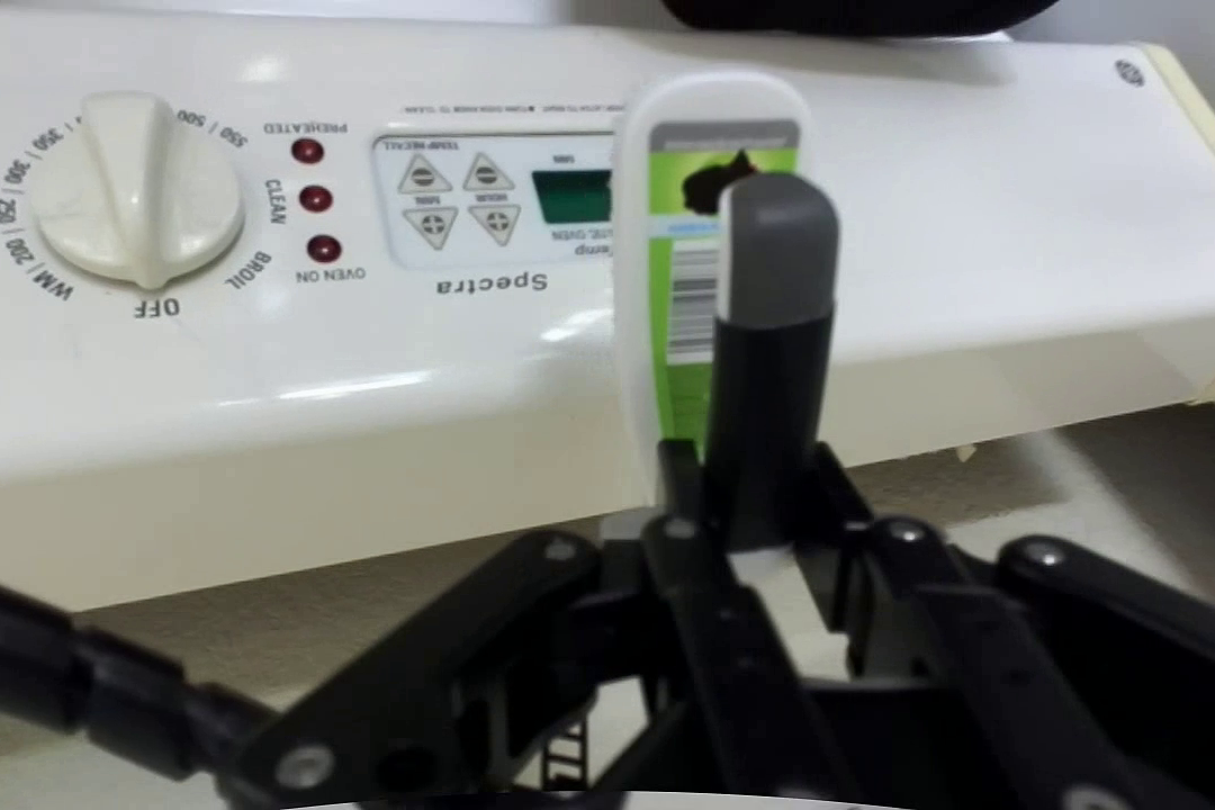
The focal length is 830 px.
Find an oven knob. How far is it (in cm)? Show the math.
Pixel: (133, 192)
Edges: (60, 143), (221, 252)
Apparent size = √((221 - 60)² + (252 - 143)²) = 194 px
Physical size ≈ 4.9 cm
Distance = focal length · physical size / apparent size = 830 · 4.9 / 194 = 21.0 cm
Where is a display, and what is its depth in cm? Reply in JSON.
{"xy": [573, 192], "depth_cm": 27.3}
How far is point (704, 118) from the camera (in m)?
0.155
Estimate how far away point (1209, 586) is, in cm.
49.8
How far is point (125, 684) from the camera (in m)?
0.115
